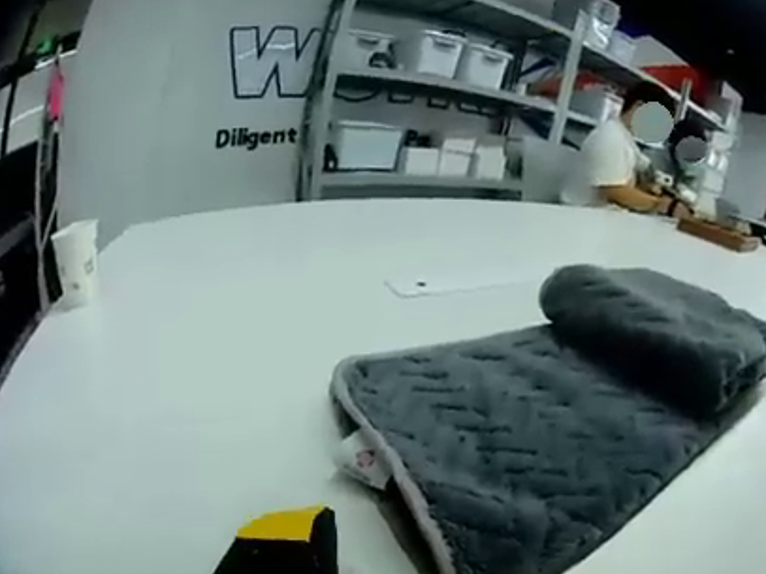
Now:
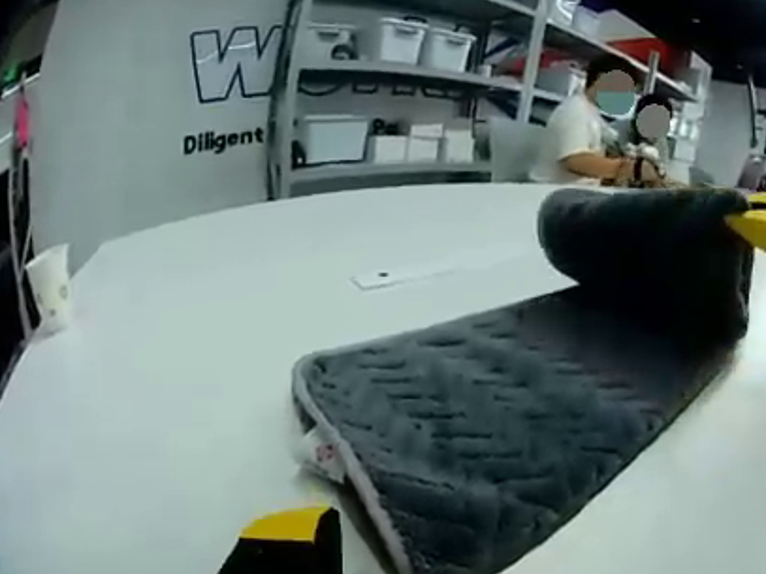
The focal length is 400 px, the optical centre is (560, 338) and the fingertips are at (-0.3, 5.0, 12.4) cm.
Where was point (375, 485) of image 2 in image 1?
[424, 495]
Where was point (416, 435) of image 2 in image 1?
[461, 447]
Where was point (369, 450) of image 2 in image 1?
[416, 459]
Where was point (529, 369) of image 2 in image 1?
[571, 389]
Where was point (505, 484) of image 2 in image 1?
[552, 500]
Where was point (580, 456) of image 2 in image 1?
[624, 477]
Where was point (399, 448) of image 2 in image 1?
[444, 459]
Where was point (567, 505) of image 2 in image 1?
[609, 523]
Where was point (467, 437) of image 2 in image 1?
[512, 452]
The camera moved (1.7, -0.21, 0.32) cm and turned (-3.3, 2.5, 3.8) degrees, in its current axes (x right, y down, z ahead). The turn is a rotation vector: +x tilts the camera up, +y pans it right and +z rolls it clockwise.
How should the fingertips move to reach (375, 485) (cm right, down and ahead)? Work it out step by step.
Same point in image 1: (424, 495)
Lens distortion: too large to triangulate
Depth by eye ~ 13.3 cm
Right of the camera ~ -7.0 cm
Down from the camera ~ 5.6 cm
From the fingertips = (right, down, depth) - fingertips = (-7.0, 5.6, 13.3) - (-0.3, 5.0, 12.4) = (-6.7, 0.6, 0.9) cm
If I closed now, would that point be between the fingertips? no
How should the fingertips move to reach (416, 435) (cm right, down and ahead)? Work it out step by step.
Same point in image 1: (461, 447)
Lens distortion: too large to triangulate
Depth by eye ~ 17.9 cm
Right of the camera ~ -6.9 cm
Down from the camera ~ 4.7 cm
From the fingertips = (right, down, depth) - fingertips = (-6.9, 4.7, 17.9) - (-0.3, 5.0, 12.4) = (-6.6, -0.3, 5.5) cm
If I closed now, would that point be between the fingertips? no
